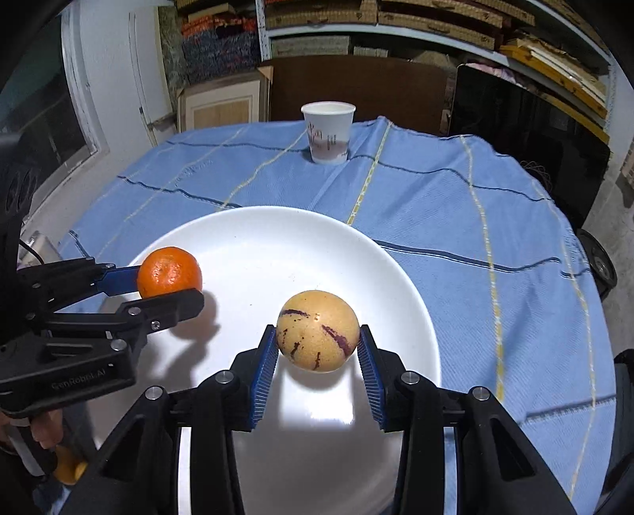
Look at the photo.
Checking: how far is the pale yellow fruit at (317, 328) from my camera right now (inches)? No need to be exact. 4
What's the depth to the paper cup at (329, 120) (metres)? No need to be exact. 0.27
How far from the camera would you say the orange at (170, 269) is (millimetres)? 126
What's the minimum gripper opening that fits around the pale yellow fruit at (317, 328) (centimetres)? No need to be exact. 4
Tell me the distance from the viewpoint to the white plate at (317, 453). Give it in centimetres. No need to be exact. 11
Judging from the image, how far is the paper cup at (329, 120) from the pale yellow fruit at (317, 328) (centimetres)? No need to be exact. 27
